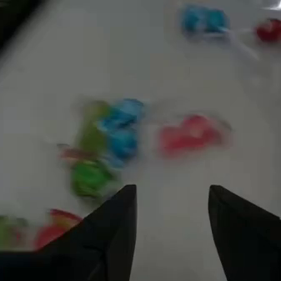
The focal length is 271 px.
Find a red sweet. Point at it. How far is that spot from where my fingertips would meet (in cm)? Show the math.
Where the fingertips would meet: at (177, 199), depth ~ 11.0 cm
Red sweet: at (191, 136), depth ~ 20.3 cm
Forward = object depth - fingertip depth = 20.3 - 11.0 = 9.3 cm
Right of the fingertips ~ 1.9 cm
Down from the fingertips ~ -3.1 cm
Distance = sqrt(forward**2 + right**2 + down**2) = sqrt(9.3**2 + 1.9**2 + (-3.1)**2) = 10.0 cm
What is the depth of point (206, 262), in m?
0.165
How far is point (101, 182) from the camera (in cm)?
17.1
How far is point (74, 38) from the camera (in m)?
0.274
